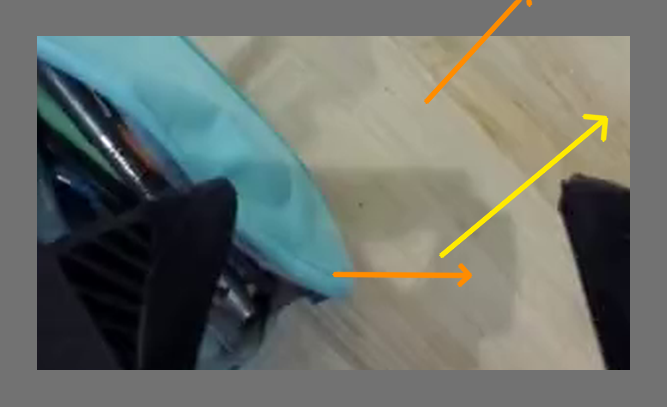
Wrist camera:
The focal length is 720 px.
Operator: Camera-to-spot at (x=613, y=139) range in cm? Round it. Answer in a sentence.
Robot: The camera's distance to the spot at (x=613, y=139) comes out to 40 cm.
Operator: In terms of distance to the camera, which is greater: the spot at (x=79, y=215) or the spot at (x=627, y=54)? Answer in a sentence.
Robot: From the camera's viewpoint, the farther of the spot at (x=79, y=215) and the spot at (x=627, y=54) is the spot at (x=627, y=54).
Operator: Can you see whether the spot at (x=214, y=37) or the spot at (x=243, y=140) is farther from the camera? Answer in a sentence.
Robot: Of the pair the spot at (x=214, y=37) and the spot at (x=243, y=140), the one farther out is the spot at (x=214, y=37).
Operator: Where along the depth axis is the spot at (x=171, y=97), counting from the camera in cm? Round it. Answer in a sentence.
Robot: The camera's distance to the spot at (x=171, y=97) comes out to 28 cm.
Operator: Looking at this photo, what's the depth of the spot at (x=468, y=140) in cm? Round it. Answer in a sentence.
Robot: Relative to the camera, the spot at (x=468, y=140) sits at a depth of 38 cm.
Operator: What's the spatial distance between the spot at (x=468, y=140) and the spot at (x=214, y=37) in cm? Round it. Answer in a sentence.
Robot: distance from the spot at (x=468, y=140) to the spot at (x=214, y=37) is roughly 14 cm
